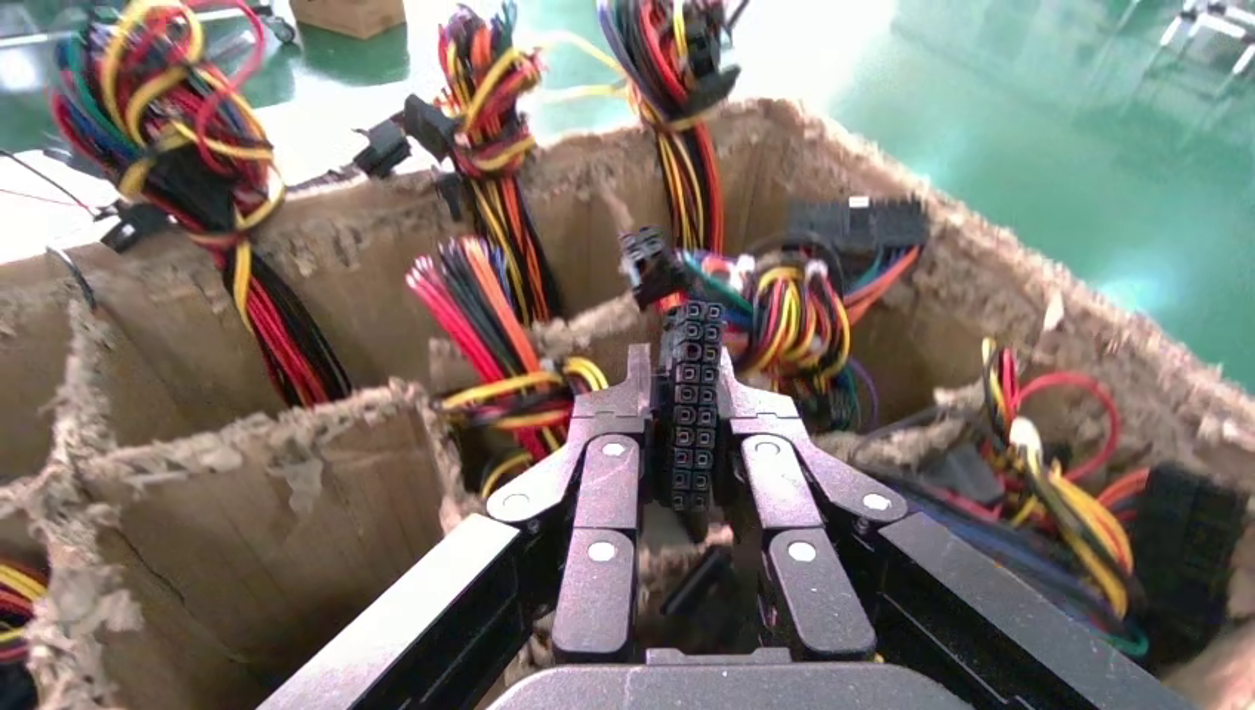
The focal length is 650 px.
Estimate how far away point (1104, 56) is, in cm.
296.6
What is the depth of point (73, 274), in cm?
18.0
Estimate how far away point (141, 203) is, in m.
0.191
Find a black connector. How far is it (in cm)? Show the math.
Position in the image: (865, 222)
Edge pixels: (791, 224), (927, 224)
Span in pixels = 927 − 791 = 136 px
True span ≈ 4.9 cm
Distance from the camera = focal length × true span / span in pixels = 650 × 4.9 / 136 = 23.4 cm
